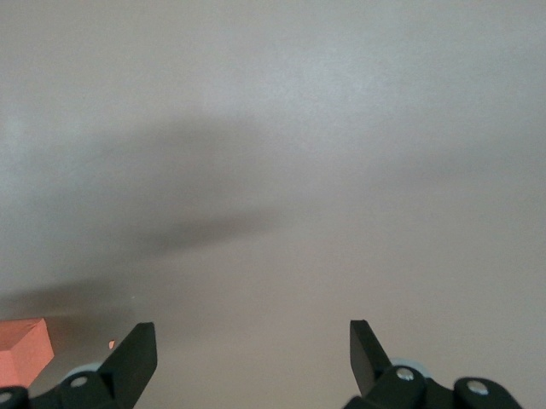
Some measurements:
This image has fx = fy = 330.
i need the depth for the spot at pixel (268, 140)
about 38.0cm
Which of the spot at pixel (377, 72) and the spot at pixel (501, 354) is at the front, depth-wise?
the spot at pixel (377, 72)
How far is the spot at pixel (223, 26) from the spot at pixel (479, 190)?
about 35.9cm
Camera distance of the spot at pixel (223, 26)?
about 34.6cm
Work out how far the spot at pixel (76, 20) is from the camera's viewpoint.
about 33.7cm
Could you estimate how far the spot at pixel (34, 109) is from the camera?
about 35.7cm
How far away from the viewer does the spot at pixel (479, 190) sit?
about 41.0cm
